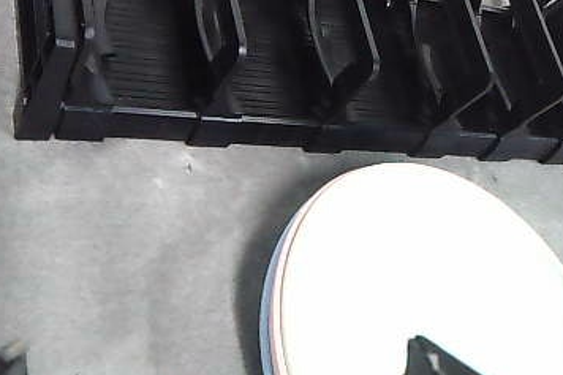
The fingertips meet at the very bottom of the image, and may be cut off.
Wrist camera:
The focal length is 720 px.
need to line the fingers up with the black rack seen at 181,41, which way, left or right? Left
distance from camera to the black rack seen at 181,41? ~395 mm
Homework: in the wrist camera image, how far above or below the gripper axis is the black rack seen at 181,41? Up 9 mm
